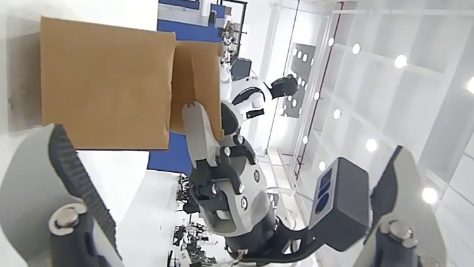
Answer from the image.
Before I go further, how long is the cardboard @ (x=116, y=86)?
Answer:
Around 121 millimetres
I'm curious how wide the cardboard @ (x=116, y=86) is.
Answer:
Around 82 millimetres
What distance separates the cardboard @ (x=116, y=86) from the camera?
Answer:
Around 203 millimetres
